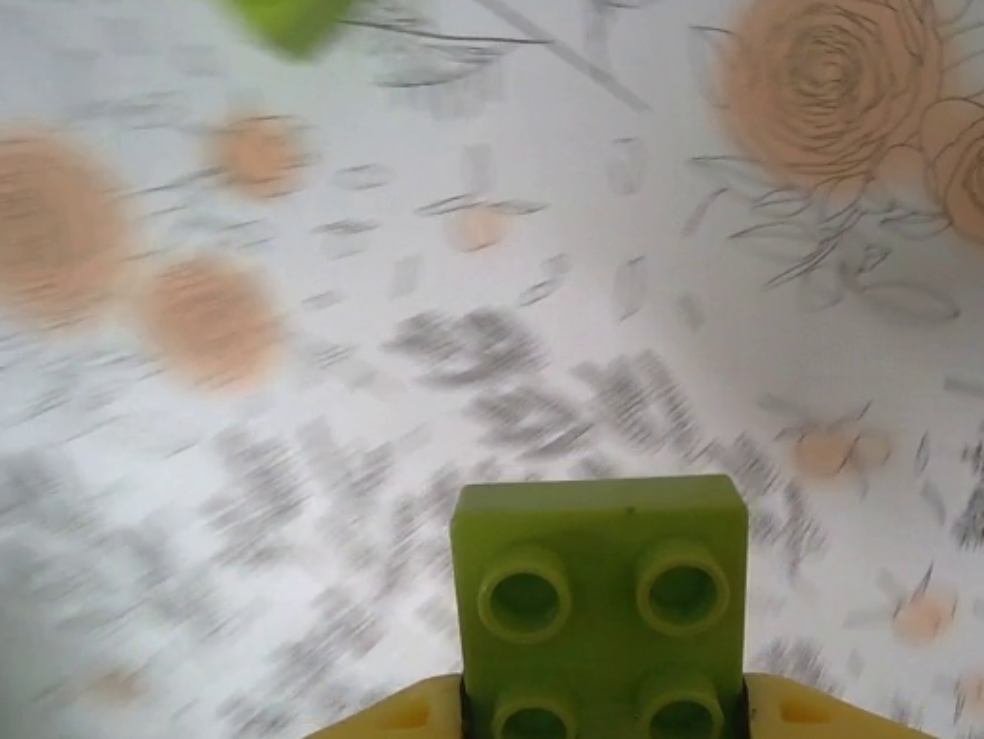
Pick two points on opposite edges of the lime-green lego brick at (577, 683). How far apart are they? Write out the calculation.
True span ≈ 3.1 cm
Endpoints: (464, 683), (741, 683)
Span in pixels = 741 - 464 = 277 px
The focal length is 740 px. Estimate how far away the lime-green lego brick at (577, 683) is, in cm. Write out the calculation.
Distance = focal length * true span / span in pixels = 740 * 3.1 / 277 = 8.3 cm
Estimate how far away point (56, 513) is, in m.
0.18
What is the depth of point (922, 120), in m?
0.15
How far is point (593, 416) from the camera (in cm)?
16.6
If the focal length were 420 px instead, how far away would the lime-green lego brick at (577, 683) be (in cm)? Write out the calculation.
Distance = focal length * true span / span in pixels = 420 * 3.1 / 277 = 4.7 cm
